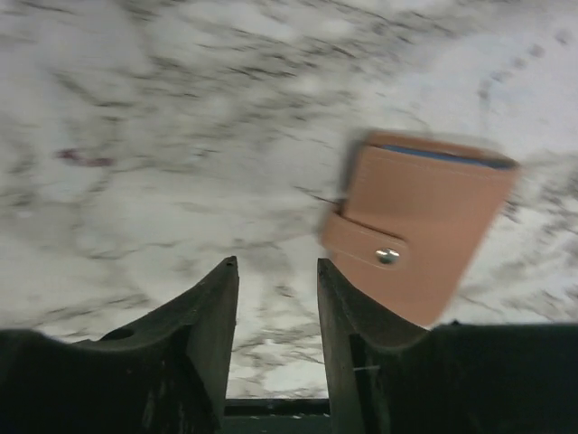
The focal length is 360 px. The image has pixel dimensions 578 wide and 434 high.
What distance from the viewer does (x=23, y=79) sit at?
0.146m

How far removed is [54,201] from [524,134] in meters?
0.237

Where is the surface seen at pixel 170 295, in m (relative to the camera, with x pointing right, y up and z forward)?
(-0.076, -0.047, 0.219)

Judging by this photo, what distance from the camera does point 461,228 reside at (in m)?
0.172

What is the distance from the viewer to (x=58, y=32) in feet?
0.451

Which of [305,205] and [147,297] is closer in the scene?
[305,205]

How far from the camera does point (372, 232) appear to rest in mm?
175

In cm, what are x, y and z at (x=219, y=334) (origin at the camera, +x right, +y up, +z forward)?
(-2.1, -3.4, 10.5)

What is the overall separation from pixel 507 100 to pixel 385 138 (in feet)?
0.188

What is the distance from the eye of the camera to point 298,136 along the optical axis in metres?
0.166

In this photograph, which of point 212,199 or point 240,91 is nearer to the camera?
point 240,91

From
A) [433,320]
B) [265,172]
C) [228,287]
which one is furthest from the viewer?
[433,320]

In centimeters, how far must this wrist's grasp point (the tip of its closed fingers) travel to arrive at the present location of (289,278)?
6.9

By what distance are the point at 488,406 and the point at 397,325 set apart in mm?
50

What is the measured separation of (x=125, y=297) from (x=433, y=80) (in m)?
0.208

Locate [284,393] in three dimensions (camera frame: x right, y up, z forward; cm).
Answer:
(-0.6, -14.2, 28.7)

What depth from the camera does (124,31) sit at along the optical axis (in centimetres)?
13.8

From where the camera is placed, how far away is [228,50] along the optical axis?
0.473 ft

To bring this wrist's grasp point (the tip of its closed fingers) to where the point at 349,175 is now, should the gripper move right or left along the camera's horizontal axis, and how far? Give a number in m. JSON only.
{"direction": "right", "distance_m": 0.035}

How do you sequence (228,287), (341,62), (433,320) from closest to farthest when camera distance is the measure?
(228,287) → (341,62) → (433,320)

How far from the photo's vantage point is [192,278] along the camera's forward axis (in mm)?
212

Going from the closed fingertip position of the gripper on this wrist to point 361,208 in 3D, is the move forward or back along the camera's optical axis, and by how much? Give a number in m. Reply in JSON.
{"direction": "forward", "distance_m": 0.023}

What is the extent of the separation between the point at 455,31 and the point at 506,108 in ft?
0.150

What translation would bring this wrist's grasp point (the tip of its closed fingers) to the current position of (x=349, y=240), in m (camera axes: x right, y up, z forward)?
(0.035, 0.009, 0.031)

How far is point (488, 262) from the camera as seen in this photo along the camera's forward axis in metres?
0.216

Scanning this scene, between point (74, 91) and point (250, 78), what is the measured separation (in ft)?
0.249
